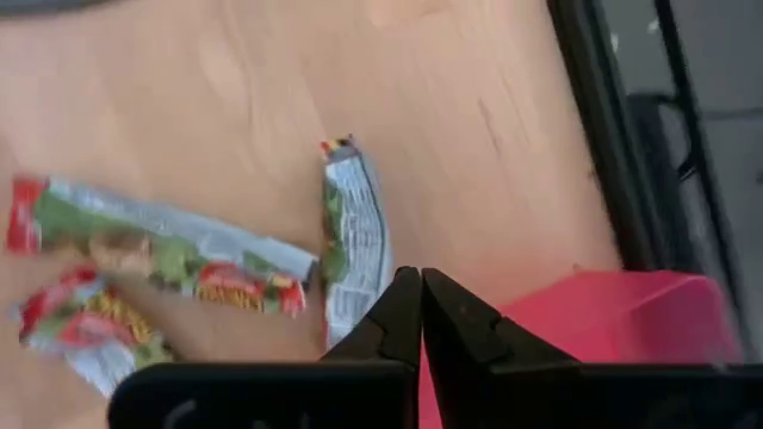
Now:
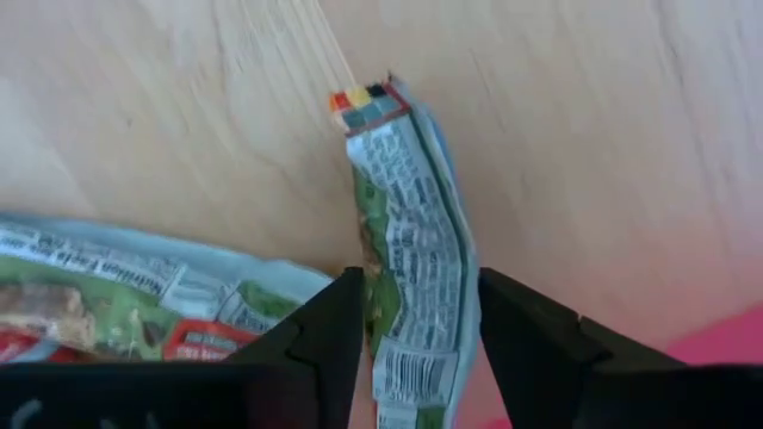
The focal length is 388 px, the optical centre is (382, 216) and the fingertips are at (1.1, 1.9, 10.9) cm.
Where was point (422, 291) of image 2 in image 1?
[359, 254]
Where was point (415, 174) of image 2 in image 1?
[360, 186]
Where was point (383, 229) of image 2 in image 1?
[339, 218]
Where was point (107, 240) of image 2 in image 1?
[164, 214]
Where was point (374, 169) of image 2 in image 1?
[339, 182]
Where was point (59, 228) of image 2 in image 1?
[130, 204]
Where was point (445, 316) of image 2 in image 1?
[371, 268]
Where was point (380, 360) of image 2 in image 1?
[332, 295]
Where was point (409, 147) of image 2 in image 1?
[357, 171]
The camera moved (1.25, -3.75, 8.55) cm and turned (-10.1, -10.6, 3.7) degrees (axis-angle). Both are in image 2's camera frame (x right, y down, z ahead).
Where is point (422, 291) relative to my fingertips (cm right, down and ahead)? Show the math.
Same point in image 1: (359, 254)
Lens distortion: small
Corrected for the turn = (359, 254) rotated by (10.1, 10.6, -3.7) degrees = (431, 184)
Parallax in y = 184 − 291 = -107 px
Pixels from centre = 184 − 216 = -32 px
Depth = (focal length × move down − pixels from centre × move ahead) ÷ parallax = (388 × (-3.75) − (-32) × 8.55) ÷ (-107) = (-1455 − (-273.6)) ÷ (-107) = -1181.4 ÷ (-107) = 11.0 cm
Right of the camera = (x − centre x) × depth ÷ focal length = (422 − 382) × 11.0 ÷ 388 = 1.1 cm
Down from the camera = (y − centre y) × depth ÷ focal length = (291 − 216) × 11.0 ÷ 388 = 2.1 cm
From the fingertips = (right, down, depth) − fingertips = (1.1, 2.1, 11.0) − (1.1, 1.9, 10.9) = (0.0, 0.2, 0.1) cm
Is that point where the fingertips would close? yes
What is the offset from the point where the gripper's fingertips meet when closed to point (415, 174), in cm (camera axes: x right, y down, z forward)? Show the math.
Same point in image 1: (360, 186)
Lens distortion: small
Corrected for the turn = (360, 186) rotated by (10.1, 10.6, -3.7) degrees = (428, 114)
Parallax in y = 114 − 174 = -60 px
Pixels from centre = 114 − 216 = -102 px
Depth = (focal length × move down − pixels from centre × move ahead) ÷ parallax = (388 × (-3.75) − (-102) × 8.55) ÷ (-60) = (-1455 − (-872.1)) ÷ (-60) = -582.9 ÷ (-60) = 9.7 cm
Right of the camera = (x − centre x) × depth ÷ focal length = (415 − 382) × 9.7 ÷ 388 = 0.8 cm
Down from the camera = (y − centre y) × depth ÷ focal length = (174 − 216) × 9.7 ÷ 388 = -1.1 cm
From the fingertips = (right, down, depth) − fingertips = (0.8, -1.1, 9.7) − (1.1, 1.9, 10.9) = (-0.3, -3.0, -1.2) cm
Is that point where the fingertips would close? no
